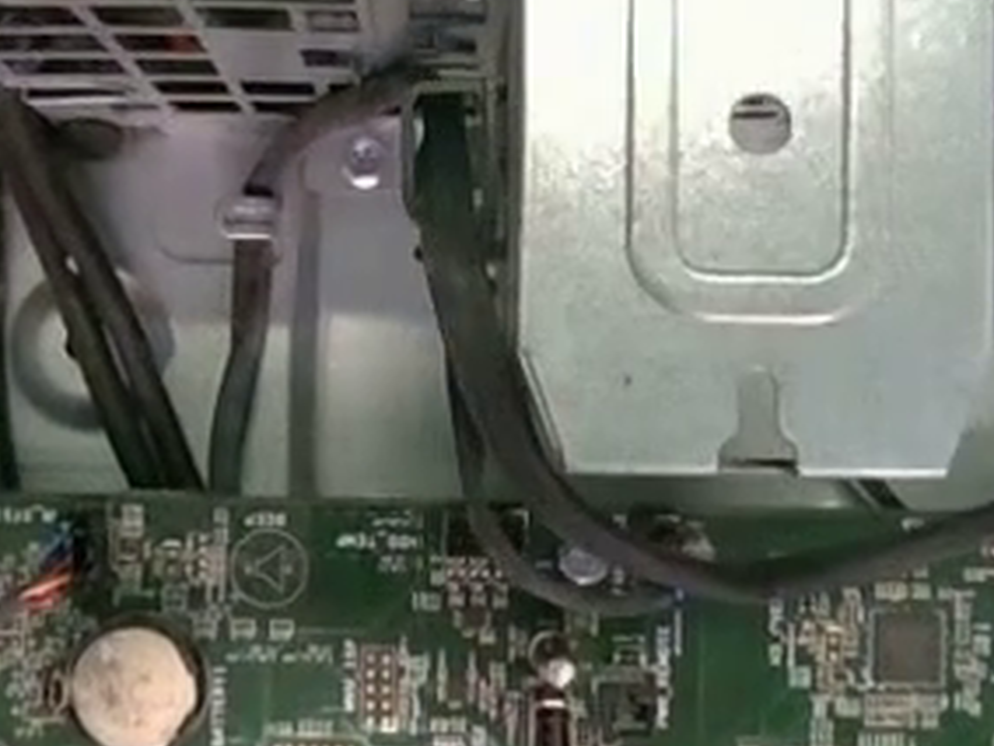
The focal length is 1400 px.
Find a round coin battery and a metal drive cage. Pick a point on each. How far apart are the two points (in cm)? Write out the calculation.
Round coin battery: at (134, 684), depth: about 21.7 cm
Metal drive cage: at (761, 148), depth: about 14.3 cm
Offset in the image plane: about 10.6 cm
Depth offset = 21.7 - 14.3 = 7.4 cm
Distance = sqrt(offset in the image plane^2 + depth offset^2) = sqrt(10.6^2 + 7.4^2) = 12.9 cm
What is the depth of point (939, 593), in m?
0.221
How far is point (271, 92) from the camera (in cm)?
21.4
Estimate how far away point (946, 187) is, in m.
0.140
